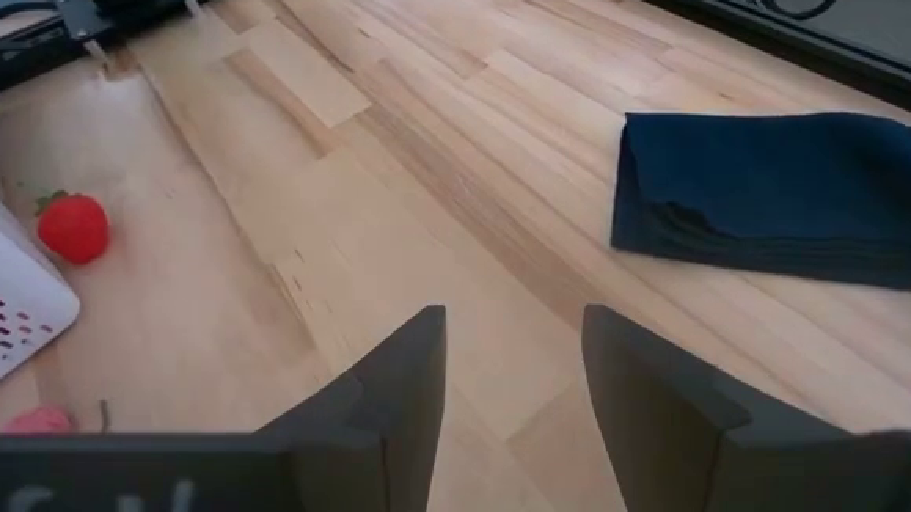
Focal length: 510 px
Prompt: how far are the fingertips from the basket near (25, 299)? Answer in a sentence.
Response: The gap from the gripper tips to the basket near (25, 299) is around 310 mm.

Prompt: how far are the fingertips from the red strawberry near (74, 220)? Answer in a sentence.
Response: The gap from the gripper tips to the red strawberry near (74, 220) is around 359 mm.

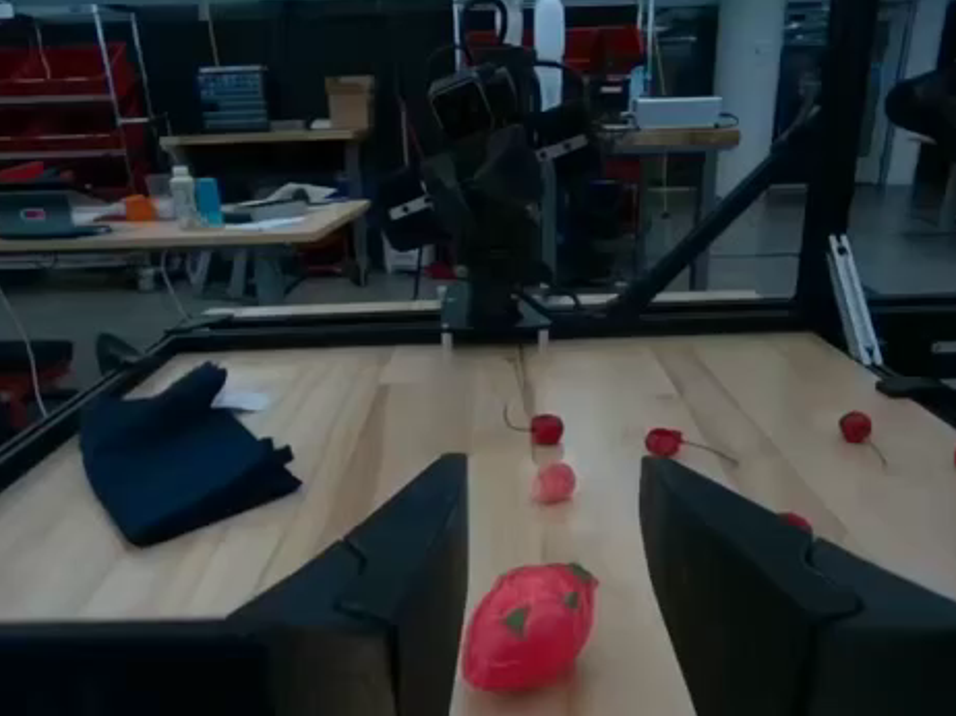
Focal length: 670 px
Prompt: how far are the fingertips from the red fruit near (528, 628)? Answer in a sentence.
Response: The gap from the gripper tips to the red fruit near (528, 628) is around 195 mm.

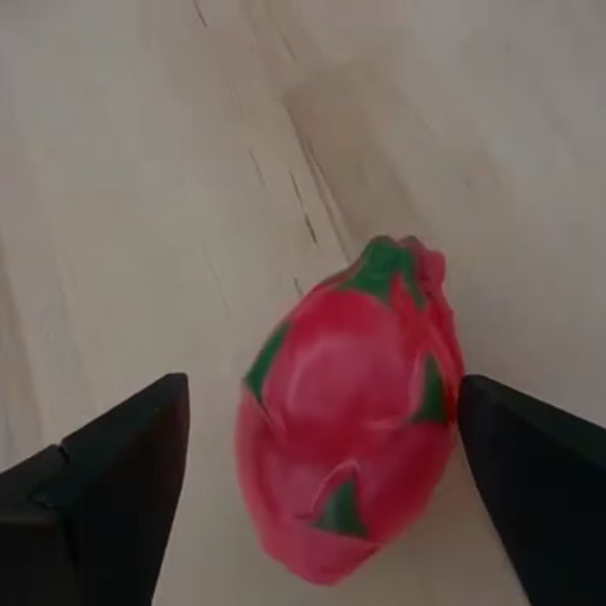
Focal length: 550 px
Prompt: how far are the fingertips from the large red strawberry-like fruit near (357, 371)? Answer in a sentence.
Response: The gap from the gripper tips to the large red strawberry-like fruit near (357, 371) is around 11 mm.

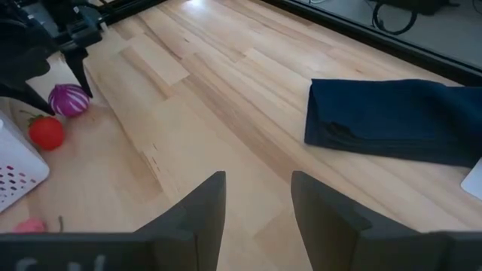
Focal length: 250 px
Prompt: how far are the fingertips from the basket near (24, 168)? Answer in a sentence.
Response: The gap from the gripper tips to the basket near (24, 168) is around 312 mm.

